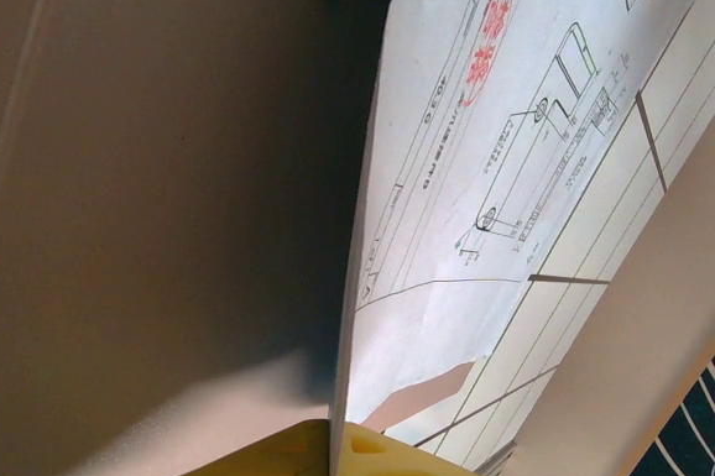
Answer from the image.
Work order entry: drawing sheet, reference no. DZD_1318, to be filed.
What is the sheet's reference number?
The sheet's reference number is DZD_1318.
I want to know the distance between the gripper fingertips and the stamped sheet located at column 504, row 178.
106 mm
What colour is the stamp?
Red
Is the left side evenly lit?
No, most of it is in shadow, with a brighter patch near the bottom.
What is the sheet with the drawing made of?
It seems to be made of paper.
